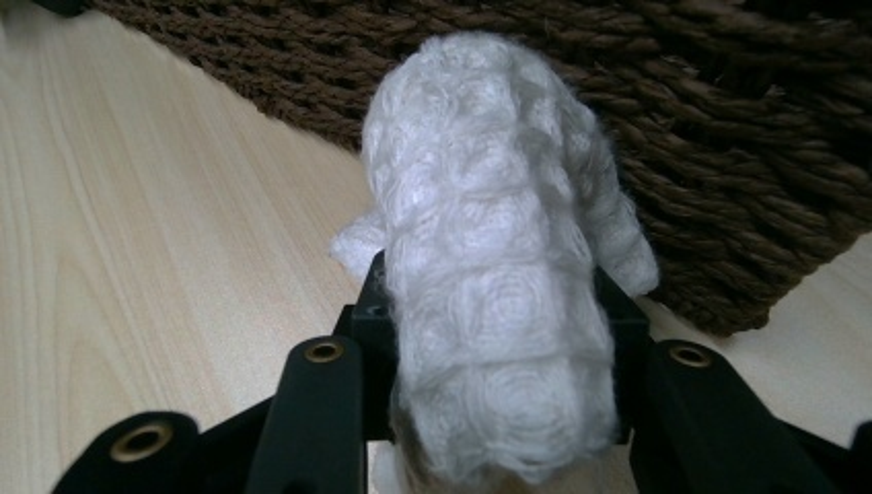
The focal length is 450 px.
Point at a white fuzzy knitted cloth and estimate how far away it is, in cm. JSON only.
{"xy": [500, 213], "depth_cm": 6.5}
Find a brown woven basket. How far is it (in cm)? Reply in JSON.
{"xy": [724, 85], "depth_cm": 6.8}
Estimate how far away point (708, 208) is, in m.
0.09
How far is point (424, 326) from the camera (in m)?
0.07
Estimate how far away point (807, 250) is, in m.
0.08
